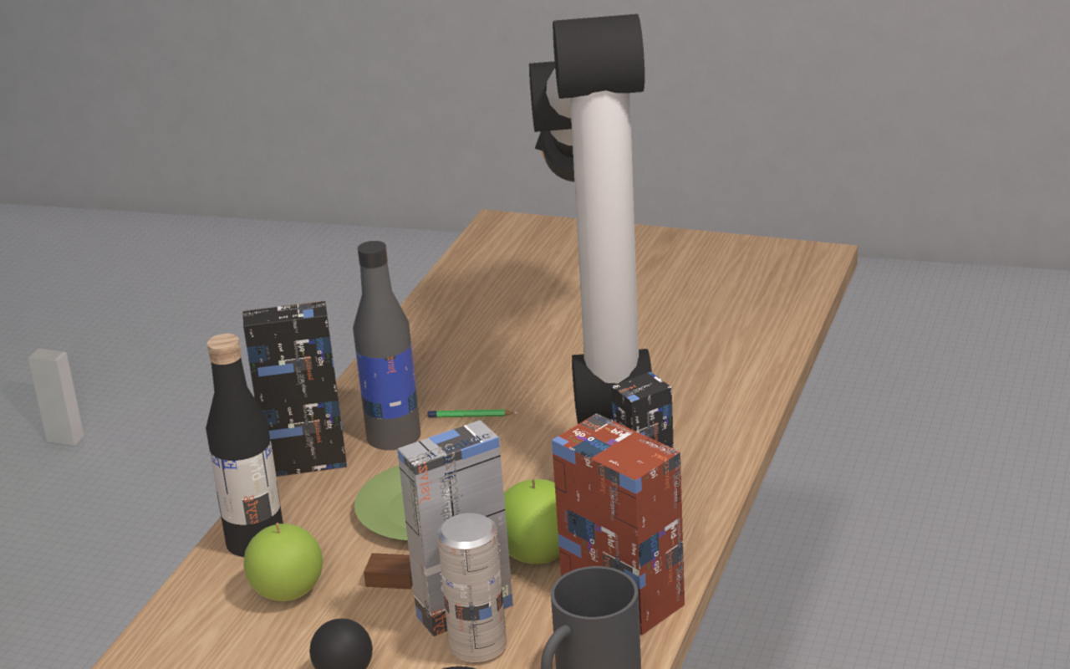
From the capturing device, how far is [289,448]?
198.1cm

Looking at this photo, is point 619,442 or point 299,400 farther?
point 299,400

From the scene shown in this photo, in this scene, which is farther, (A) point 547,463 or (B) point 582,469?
(A) point 547,463

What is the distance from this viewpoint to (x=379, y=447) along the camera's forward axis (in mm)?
2030

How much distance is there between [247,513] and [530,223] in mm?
784

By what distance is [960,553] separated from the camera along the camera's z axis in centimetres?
329.4

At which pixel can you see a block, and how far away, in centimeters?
(389, 571), 180.4 centimeters

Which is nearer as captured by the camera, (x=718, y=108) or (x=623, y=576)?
(x=623, y=576)

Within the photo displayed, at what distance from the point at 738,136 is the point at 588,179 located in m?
2.584

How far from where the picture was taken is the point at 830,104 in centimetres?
414.8

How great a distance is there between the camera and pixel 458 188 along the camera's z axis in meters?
4.499

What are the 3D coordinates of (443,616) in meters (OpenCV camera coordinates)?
(-0.085, 0.262, 1.735)

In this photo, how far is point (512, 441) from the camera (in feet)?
6.652

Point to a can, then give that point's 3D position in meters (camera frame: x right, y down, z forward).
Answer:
(472, 587), at (-0.055, 0.224, 1.656)

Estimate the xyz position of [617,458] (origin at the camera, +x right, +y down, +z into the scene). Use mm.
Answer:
(73, 111, 1670)

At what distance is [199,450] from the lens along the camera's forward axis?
3752mm

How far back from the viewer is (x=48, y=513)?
3585 millimetres

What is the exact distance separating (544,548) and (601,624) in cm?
18.9

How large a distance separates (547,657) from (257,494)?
1.262ft
